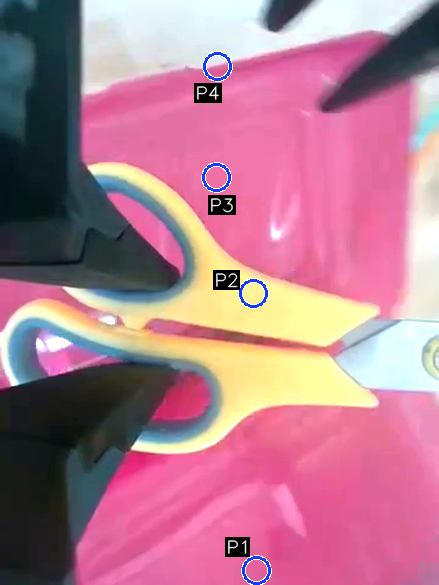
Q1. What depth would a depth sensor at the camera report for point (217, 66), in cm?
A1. 23.3

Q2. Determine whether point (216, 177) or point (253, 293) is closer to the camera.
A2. point (253, 293)

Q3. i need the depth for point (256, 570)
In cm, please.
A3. 20.1

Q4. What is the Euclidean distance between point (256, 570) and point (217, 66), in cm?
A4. 27.9

